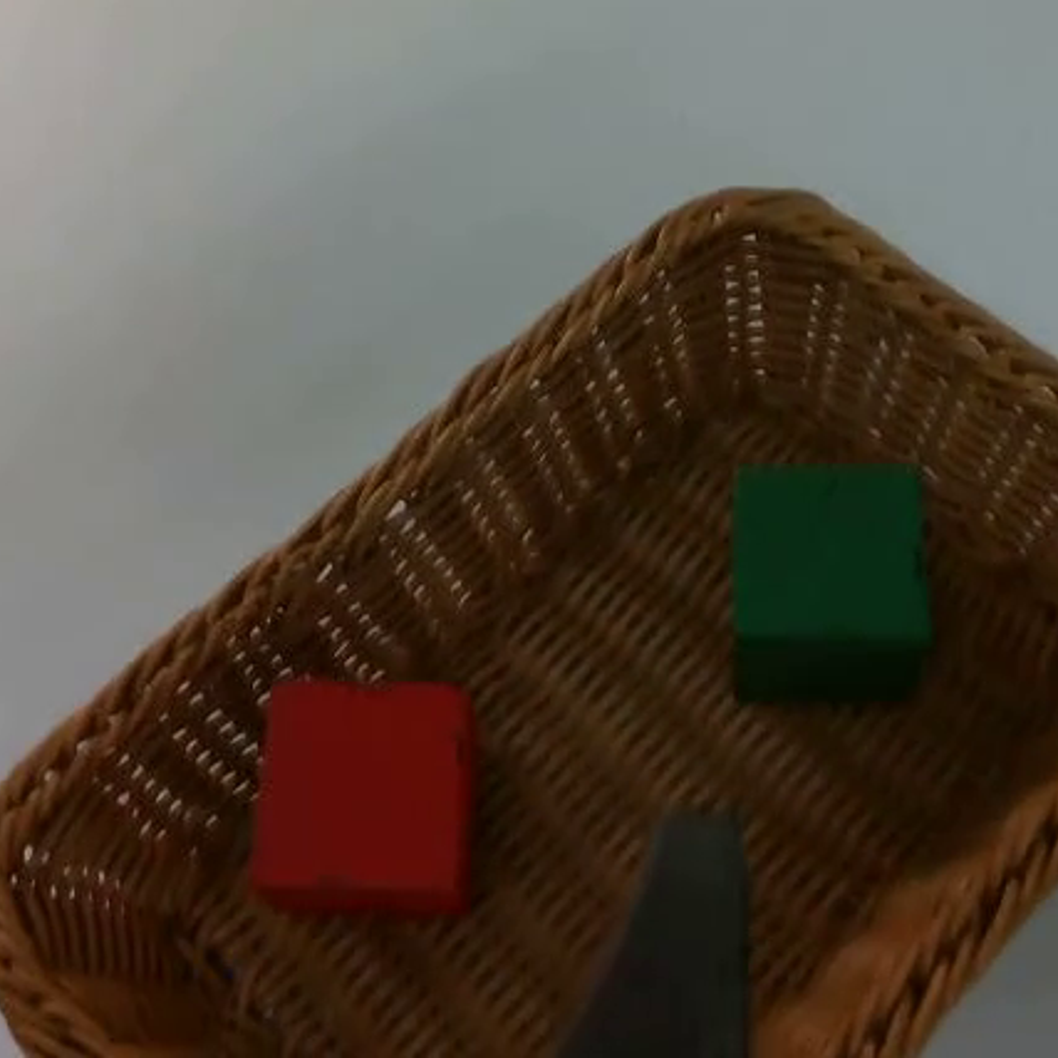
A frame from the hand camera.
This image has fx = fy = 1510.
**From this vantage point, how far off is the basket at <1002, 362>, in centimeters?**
approx. 40.4 centimeters

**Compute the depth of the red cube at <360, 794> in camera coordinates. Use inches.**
approx. 14.2 inches

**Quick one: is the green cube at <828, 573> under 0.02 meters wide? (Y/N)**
N

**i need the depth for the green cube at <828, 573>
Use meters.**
approx. 0.380 meters

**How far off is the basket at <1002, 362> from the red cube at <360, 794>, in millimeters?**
approx. 200 millimeters

